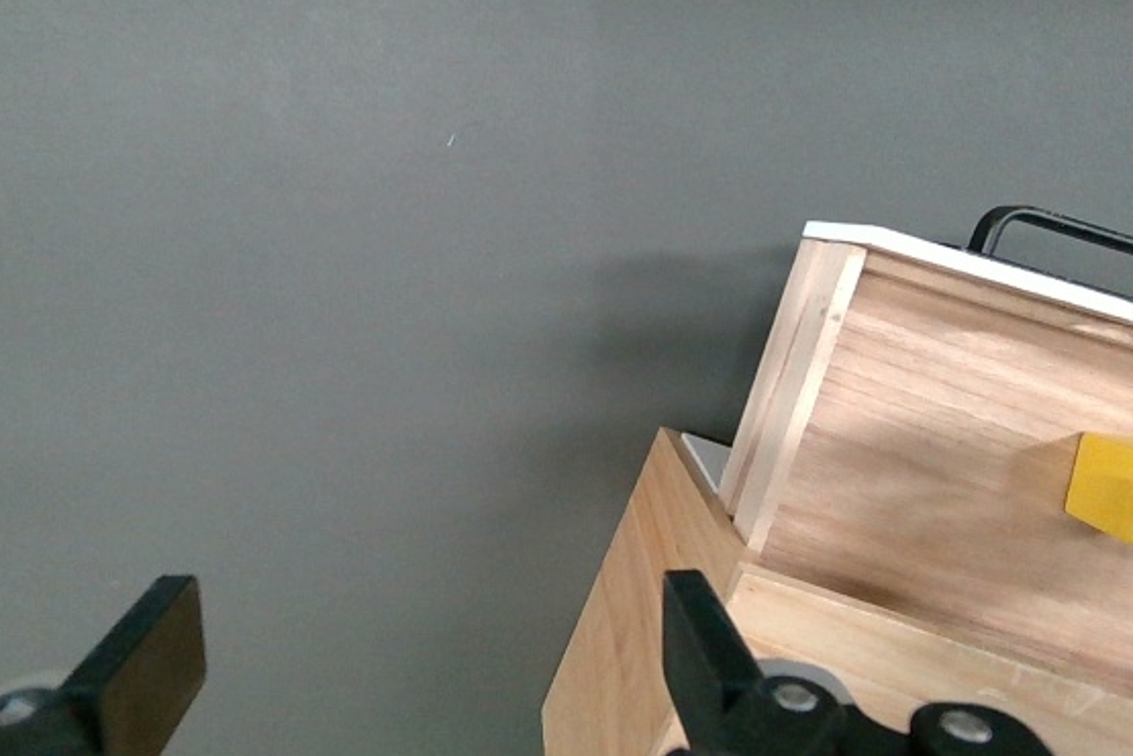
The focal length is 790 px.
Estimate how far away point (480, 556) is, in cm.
61.1
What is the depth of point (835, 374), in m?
0.453
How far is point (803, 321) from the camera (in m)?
0.415
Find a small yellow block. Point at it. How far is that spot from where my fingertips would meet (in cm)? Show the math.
Where the fingertips would meet: at (436, 624), depth ≈ 16.4 cm
Small yellow block: at (1099, 499), depth ≈ 44.4 cm
Forward = object depth − fingertip depth = 44.4 − 16.4 = 28.0 cm
Right of the fingertips ≈ 35.7 cm
Down from the fingertips ≈ 3.6 cm
Distance = √(forward² + right² + down²) = √(28.0² + 35.7² + 3.6²) = 45.5 cm
